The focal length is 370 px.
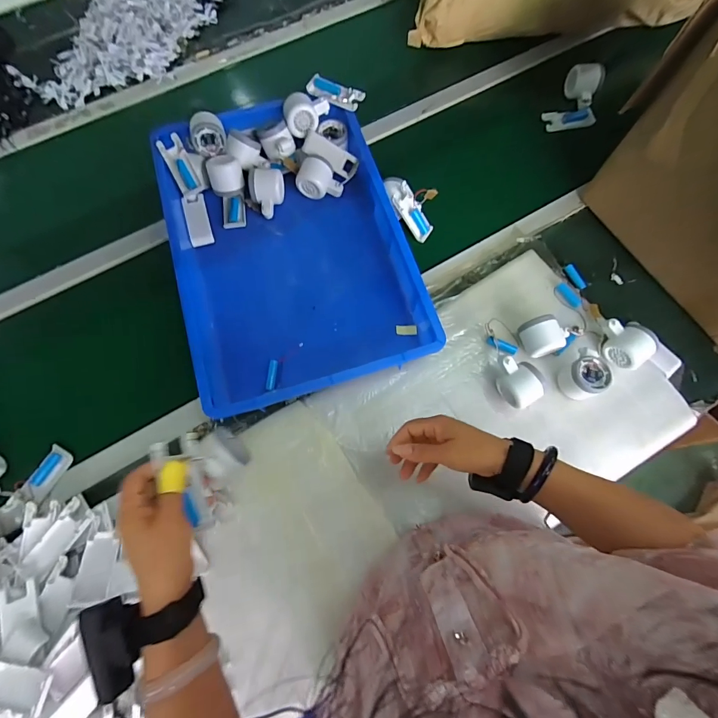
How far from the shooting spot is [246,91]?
0.84 meters

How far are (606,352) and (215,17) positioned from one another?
1091 mm

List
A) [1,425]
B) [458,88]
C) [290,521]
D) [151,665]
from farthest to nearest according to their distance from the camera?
[458,88] > [1,425] > [290,521] > [151,665]

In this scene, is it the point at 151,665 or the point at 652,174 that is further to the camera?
the point at 652,174

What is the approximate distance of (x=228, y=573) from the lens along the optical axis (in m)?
0.52

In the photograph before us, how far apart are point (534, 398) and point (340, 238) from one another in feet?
1.40

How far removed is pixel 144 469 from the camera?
14.49 inches

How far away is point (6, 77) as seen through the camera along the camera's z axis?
2.517 ft

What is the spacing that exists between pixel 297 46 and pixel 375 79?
194 millimetres

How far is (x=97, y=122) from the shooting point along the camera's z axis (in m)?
0.76

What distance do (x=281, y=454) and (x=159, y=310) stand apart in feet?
1.23

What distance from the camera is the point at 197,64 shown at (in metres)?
0.81

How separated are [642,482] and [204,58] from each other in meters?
1.76

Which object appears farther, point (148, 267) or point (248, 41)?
point (248, 41)

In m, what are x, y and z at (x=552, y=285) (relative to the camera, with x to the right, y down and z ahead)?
(0.338, -0.129, 0.648)

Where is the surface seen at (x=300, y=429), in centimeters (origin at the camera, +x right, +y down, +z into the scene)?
(-9.1, 10.9, 57.7)

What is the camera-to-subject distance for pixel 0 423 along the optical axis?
62.3 centimetres

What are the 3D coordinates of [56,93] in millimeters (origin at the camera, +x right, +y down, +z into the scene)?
(-619, -543, 759)

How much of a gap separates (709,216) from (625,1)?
1.921 ft

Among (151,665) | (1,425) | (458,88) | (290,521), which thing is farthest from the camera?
(458,88)

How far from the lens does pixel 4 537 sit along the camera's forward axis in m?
0.51

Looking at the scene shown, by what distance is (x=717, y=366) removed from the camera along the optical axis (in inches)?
24.15

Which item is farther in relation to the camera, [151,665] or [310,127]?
[310,127]
